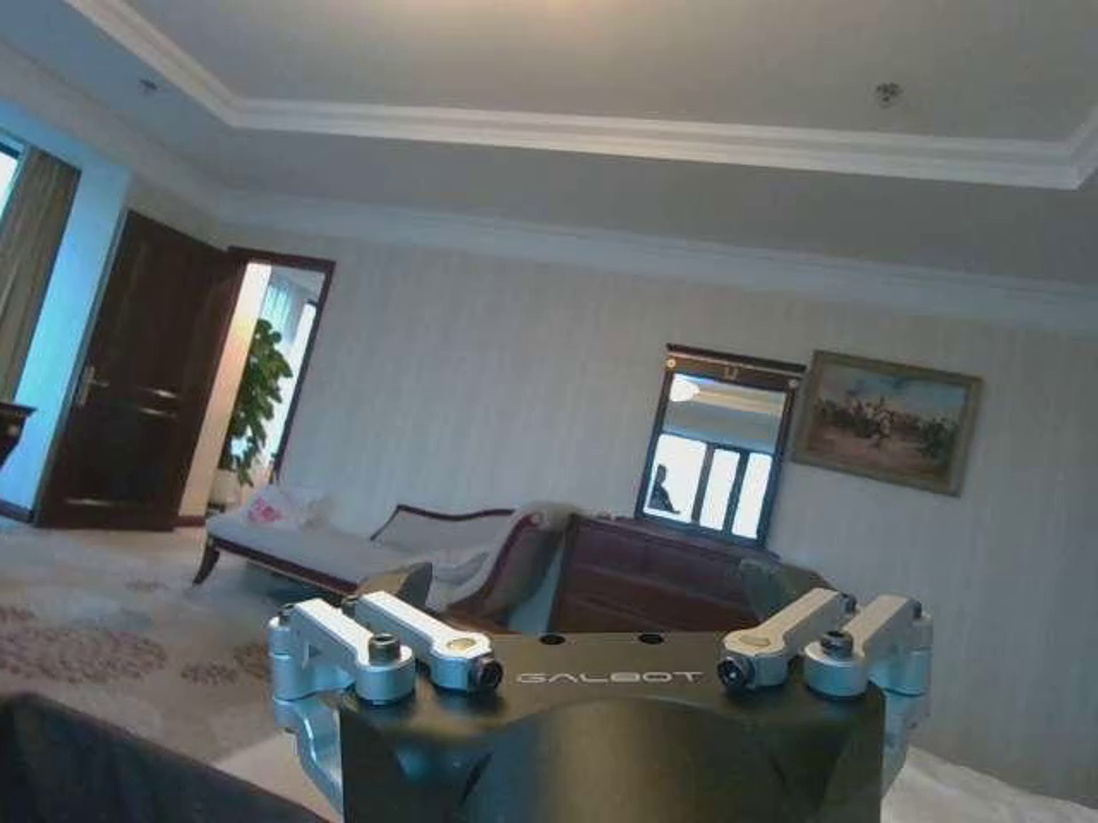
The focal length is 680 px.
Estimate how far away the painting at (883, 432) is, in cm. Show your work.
Physical size ~ 58.8 cm
Edge pixels: (874, 476), (898, 364)
Size in pixels = sqrt((898 - 874)**2 + (476 - 364)**2) = 115 px
Depth = focal length * physical size / size in pixels = 680 * 58.8 / 115 = 347.7 cm
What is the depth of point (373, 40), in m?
2.786
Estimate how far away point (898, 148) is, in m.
2.626
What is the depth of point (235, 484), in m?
5.235
